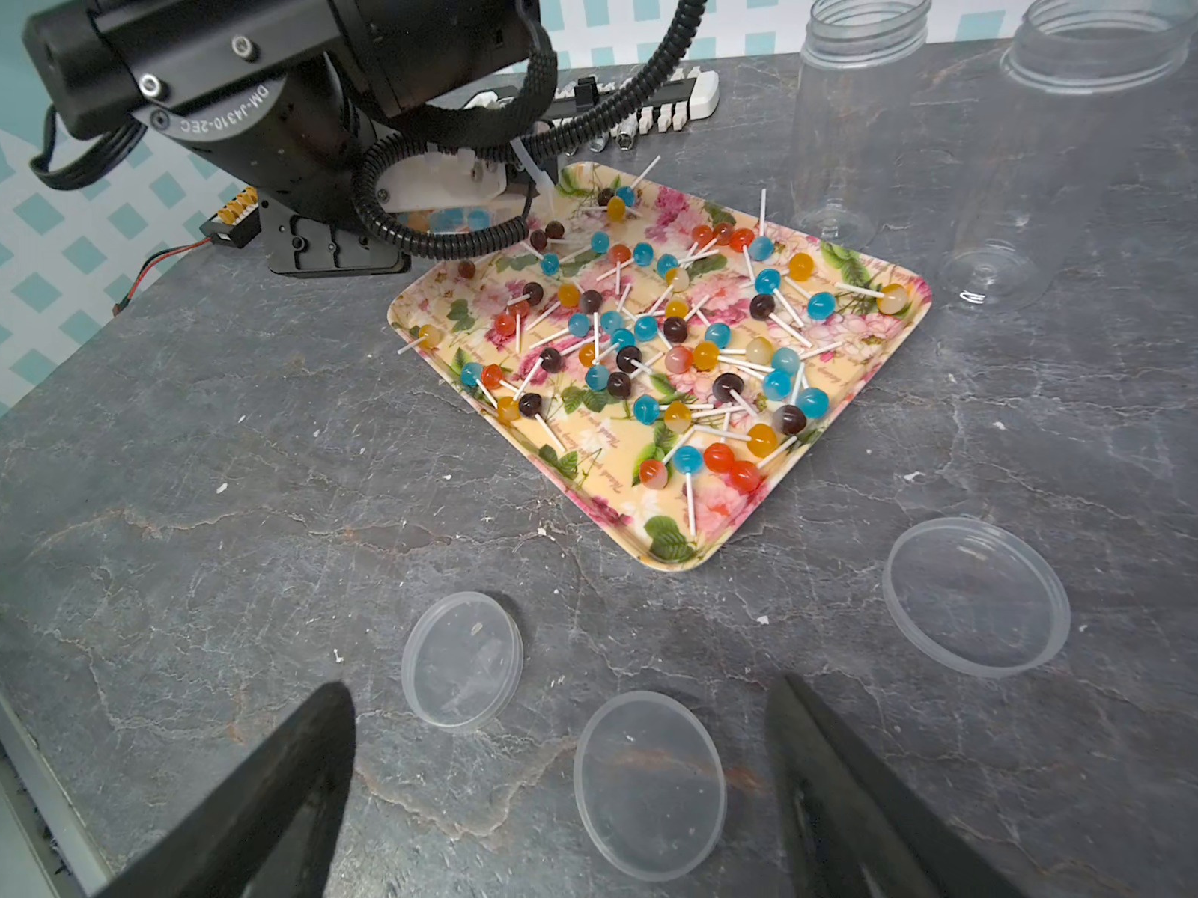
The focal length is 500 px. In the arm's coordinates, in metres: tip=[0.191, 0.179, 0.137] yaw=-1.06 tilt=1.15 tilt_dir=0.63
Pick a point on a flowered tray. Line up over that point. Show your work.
Flowered tray: at (448, 301)
Going straight down, the gripper lands at: (645, 795)
Offset right in the picture ≈ -0.120 m
Offset up in the picture ≈ 0.303 m
Picture right, in the arm's axes = (cos(yaw), sin(yaw)) = (cos(-1.06), sin(-1.06)) = (0.489, -0.872)
Picture up, in the arm's axes = (-sin(yaw), cos(yaw)) = (0.872, 0.489)
Move = offset right × picture right + offset up × picture up = -0.120 × (0.489, -0.872) + 0.303 × (0.872, 0.489) = (0.206, 0.253) m
Target = tip + move = (0.191, 0.179) + (0.206, 0.253) = (0.397, 0.432) m
Distance to move = √(0.206² + 0.253²) = 0.326 m
Lined up before the move (within 0.02 m)? 0.326 ≥ 0.02, so no
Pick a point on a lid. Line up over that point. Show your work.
Lid: at (648, 759)
Going straight down, the gripper lands at: (645, 795)
Offset right in the picture ≈ 0.002 m
Offset up in the picture ≈ 0.012 m
Picture right, in the arm's axes = (cos(yaw), sin(yaw)) = (cos(-1.06), sin(-1.06)) = (0.489, -0.872)
Picture up, in the arm's axes = (-sin(yaw), cos(yaw)) = (0.872, 0.489)
Move = offset right × picture right + offset up × picture up = 0.002 × (0.489, -0.872) + 0.012 × (0.872, 0.489) = (0.011, 0.004) m
Target = tip + move = (0.191, 0.179) + (0.011, 0.004) = (0.202, 0.183) m
Distance to move = √(0.011² + 0.004²) = 0.012 m
Lined up before the move (within 0.02 m)? 0.012 < 0.02, so yes
